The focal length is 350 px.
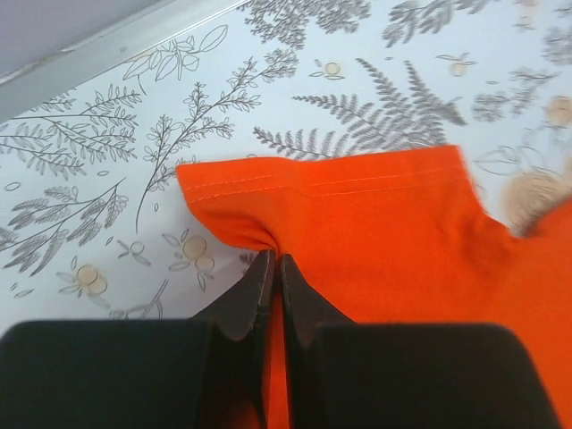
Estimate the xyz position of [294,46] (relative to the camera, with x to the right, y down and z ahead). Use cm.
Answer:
(0.9, -9.6, 19.6)

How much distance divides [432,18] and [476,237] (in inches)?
5.05

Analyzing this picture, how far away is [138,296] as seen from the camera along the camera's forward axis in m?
0.183

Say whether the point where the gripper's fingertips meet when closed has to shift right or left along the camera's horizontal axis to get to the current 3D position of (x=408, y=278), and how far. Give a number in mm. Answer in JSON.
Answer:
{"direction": "right", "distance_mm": 69}

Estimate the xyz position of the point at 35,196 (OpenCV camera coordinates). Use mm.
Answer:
(-129, -11, 183)

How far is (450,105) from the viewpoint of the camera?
19.8 centimetres

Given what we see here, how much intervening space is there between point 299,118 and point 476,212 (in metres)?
0.109

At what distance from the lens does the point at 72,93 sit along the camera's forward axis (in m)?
0.187

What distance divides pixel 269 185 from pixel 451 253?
0.339 ft

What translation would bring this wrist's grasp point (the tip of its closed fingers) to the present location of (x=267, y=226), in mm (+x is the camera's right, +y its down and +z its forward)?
(-4, -14, 17)

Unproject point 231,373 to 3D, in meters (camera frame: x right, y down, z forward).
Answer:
(-0.006, 0.021, 0.046)

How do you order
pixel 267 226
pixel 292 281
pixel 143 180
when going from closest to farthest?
1. pixel 292 281
2. pixel 267 226
3. pixel 143 180

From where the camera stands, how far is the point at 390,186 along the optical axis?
18.7cm

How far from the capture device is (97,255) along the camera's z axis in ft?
0.600

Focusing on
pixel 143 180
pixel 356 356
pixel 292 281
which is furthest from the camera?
pixel 143 180

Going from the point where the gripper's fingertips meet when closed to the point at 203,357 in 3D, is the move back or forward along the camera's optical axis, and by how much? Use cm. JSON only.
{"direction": "back", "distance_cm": 11.7}

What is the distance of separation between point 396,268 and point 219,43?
155mm

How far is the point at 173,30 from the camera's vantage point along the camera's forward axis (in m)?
0.193

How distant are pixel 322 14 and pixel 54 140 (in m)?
0.163

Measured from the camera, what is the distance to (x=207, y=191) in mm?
174

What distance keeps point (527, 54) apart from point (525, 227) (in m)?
0.102

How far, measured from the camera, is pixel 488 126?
0.199 m

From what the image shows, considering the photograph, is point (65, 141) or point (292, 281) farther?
point (65, 141)

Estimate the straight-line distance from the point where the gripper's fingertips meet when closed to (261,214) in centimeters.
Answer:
2.8

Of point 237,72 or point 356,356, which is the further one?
point 237,72

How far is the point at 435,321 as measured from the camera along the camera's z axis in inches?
7.12
